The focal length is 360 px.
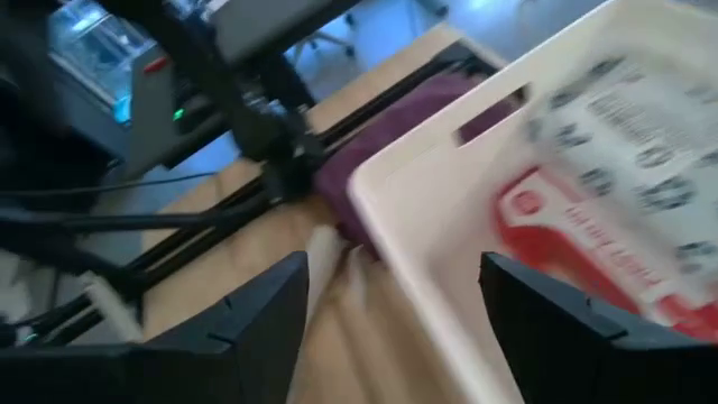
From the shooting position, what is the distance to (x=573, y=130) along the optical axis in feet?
1.04

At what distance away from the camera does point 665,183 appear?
26.4cm

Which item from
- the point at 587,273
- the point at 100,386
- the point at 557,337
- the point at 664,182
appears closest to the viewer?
the point at 100,386

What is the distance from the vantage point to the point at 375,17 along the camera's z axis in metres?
2.33

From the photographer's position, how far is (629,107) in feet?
0.99

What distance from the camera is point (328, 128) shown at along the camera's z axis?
2.281 ft

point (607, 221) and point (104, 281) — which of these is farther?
point (104, 281)

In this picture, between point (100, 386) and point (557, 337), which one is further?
point (557, 337)

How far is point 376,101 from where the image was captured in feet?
2.20

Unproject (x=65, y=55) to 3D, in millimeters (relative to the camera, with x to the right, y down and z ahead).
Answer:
(-2221, -1115, 2677)

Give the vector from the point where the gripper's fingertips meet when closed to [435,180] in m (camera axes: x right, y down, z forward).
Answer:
(0.061, -0.044, 0.254)

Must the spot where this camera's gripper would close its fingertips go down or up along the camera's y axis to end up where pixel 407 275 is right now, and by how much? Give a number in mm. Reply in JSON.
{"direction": "down", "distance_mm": 30}

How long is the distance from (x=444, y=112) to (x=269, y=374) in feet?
0.93

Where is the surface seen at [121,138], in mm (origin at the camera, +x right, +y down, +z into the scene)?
(-1786, -492, 2656)

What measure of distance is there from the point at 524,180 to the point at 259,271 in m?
0.42

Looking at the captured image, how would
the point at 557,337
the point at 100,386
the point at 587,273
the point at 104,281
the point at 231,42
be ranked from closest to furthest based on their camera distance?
the point at 100,386 → the point at 557,337 → the point at 587,273 → the point at 104,281 → the point at 231,42

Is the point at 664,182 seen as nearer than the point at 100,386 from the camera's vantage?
No

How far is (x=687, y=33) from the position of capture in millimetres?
278

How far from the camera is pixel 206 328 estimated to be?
6.2 cm

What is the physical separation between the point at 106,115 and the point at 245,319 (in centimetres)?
326.7

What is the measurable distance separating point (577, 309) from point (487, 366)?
1.185ft

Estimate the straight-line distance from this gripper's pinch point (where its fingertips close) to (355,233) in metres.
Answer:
0.39

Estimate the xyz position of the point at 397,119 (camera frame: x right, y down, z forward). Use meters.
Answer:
(0.052, -0.131, 0.556)

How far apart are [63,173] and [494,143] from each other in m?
2.99

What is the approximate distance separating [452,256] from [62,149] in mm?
2879

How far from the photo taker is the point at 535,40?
5.530 feet

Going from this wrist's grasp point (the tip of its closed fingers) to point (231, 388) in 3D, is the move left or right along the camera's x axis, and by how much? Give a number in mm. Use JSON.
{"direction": "left", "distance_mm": 32}
